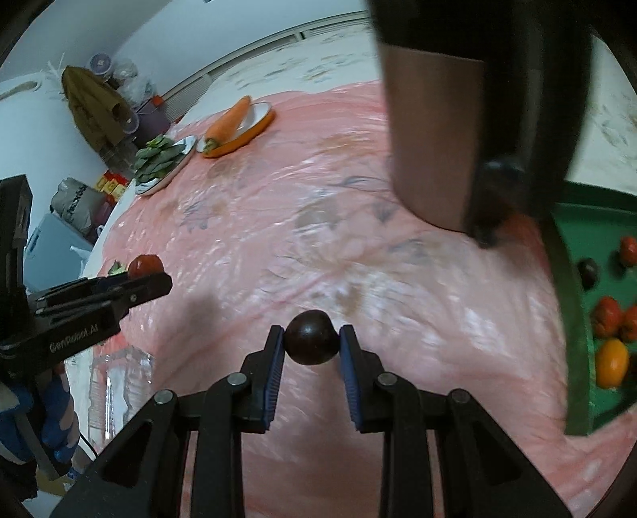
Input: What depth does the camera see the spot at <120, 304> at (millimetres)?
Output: 113 millimeters.
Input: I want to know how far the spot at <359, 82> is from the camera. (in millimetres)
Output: 388 millimeters.
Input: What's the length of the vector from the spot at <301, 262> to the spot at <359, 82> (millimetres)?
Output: 401 millimeters.
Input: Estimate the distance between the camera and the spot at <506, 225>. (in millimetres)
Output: 178 millimeters.
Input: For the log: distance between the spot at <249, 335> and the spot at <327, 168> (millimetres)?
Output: 199 millimeters.
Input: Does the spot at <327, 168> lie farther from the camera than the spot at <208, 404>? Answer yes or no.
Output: Yes.
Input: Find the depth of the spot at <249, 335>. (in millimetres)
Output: 189 millimeters.
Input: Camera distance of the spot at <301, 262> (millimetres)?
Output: 214 millimeters.
